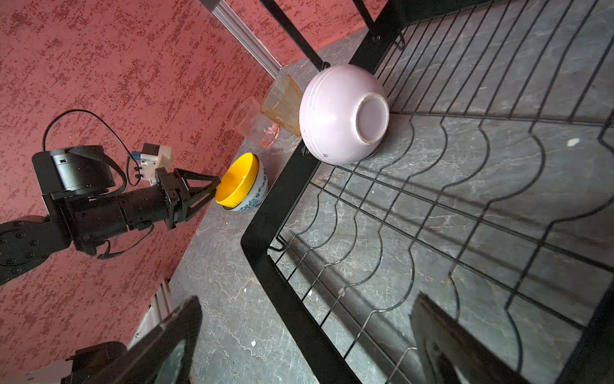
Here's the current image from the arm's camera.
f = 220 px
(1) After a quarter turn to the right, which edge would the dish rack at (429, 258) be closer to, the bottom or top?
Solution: bottom
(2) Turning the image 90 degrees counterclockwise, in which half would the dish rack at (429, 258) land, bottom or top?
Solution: top
